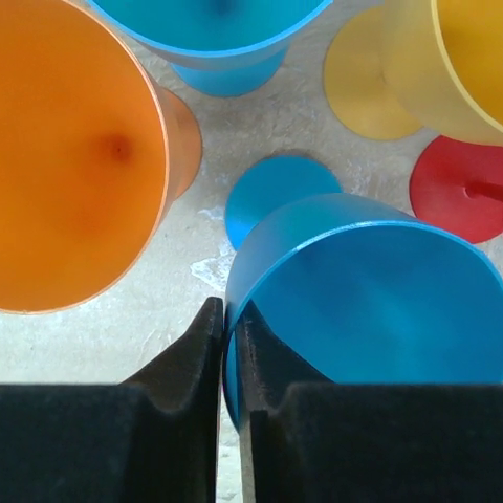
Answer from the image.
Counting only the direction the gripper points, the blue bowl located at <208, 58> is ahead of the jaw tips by 0.03 m.
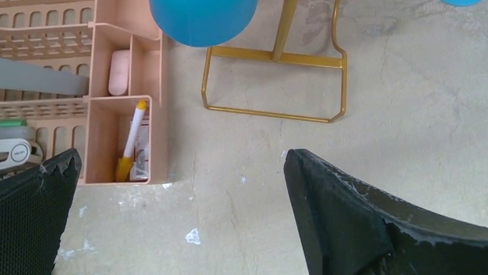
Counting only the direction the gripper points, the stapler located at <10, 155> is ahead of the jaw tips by 0.13 m.
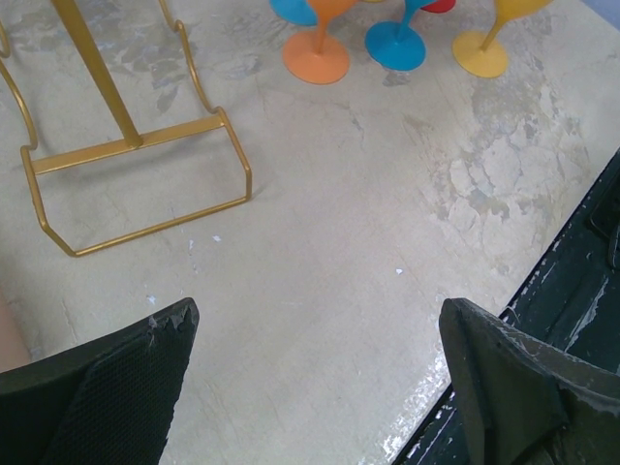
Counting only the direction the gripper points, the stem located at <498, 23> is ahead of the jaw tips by 0.41 m.
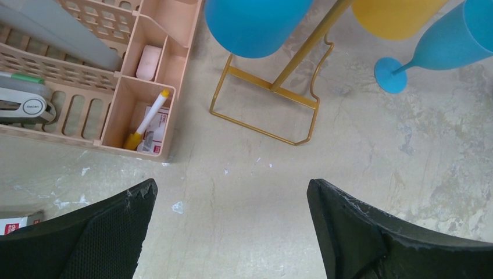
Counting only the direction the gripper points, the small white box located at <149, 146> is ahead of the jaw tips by 0.14 m.
